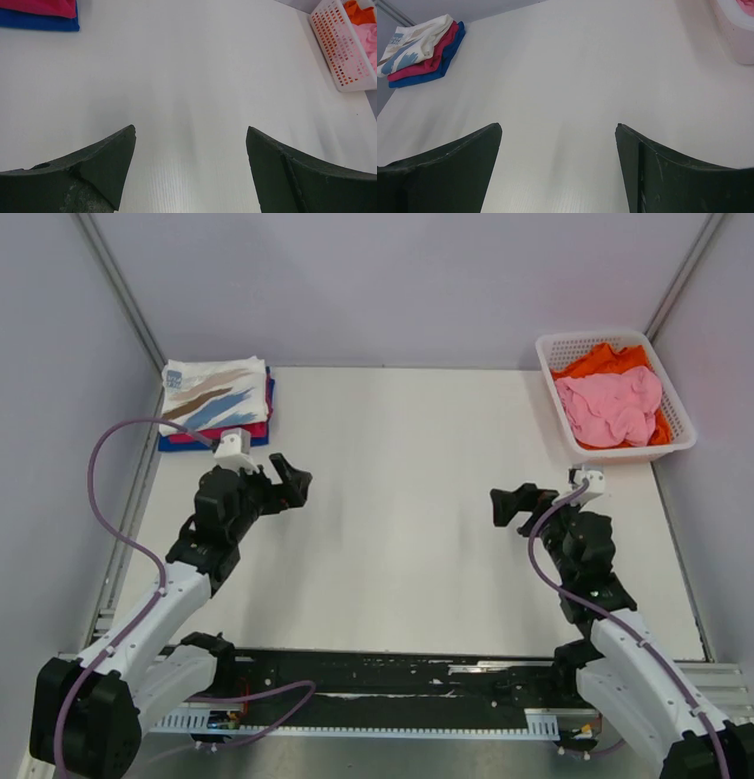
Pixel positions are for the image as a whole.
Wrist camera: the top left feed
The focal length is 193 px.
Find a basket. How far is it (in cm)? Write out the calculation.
Pixel: (340, 49)
Opposite edges: (324, 55), (359, 40)
Size in the image = √((359 − 324)² + (55 − 40)²) = 38 px
Real size ≈ 10.2 cm
Depth = focal length × real size / size in the image = 193 × 10.2 / 38 = 51.8 cm
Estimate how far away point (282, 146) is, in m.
0.10
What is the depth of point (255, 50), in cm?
46.9
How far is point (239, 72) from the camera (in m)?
0.42
